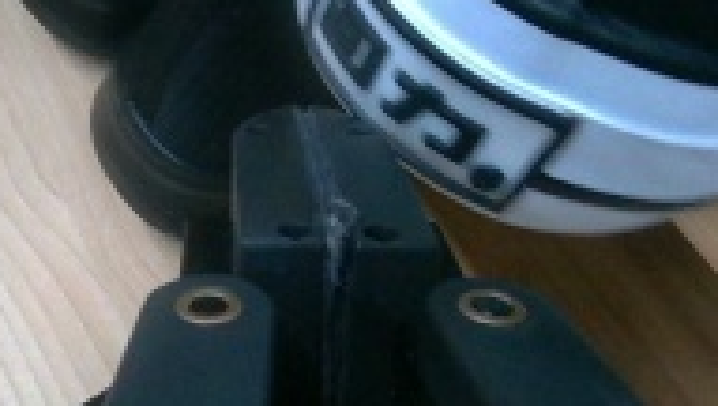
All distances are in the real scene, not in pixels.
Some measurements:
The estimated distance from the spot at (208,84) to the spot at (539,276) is 16.1 centimeters.
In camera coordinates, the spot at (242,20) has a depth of 22.6 centimeters.
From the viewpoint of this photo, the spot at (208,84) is 24.3 centimeters away.
